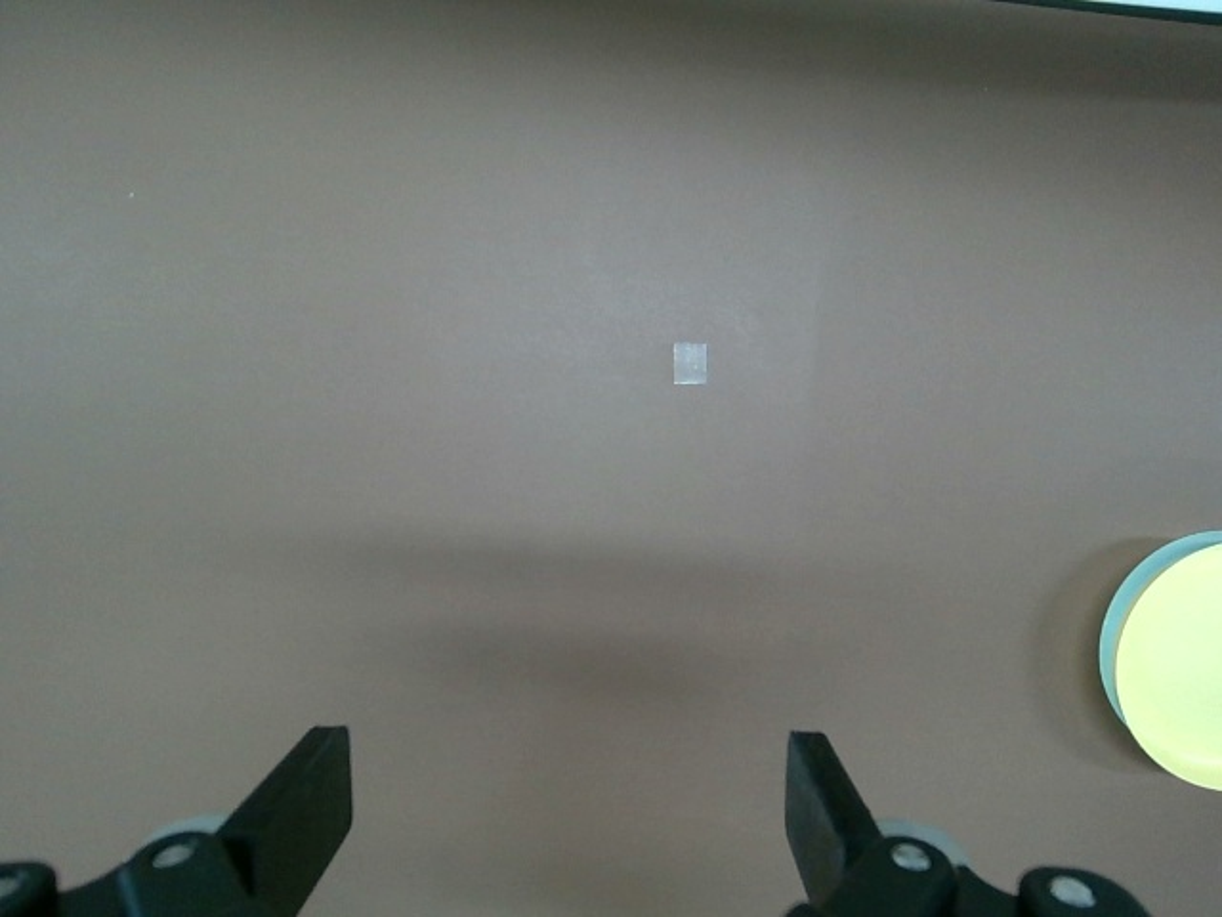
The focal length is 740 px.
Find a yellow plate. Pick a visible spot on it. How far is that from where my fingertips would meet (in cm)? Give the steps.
Where the fingertips would meet: at (570, 746), depth ≈ 16.4 cm
Yellow plate: at (1184, 667), depth ≈ 55.0 cm
Forward = object depth - fingertip depth = 55.0 - 16.4 = 38.6 cm
Right of the fingertips ≈ 43.6 cm
Down from the fingertips ≈ 8.8 cm
Distance = √(forward² + right² + down²) = √(38.6² + 43.6² + 8.8²) = 58.9 cm
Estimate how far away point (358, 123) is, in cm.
53.0
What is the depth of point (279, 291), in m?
0.54
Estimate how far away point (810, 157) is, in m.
0.54
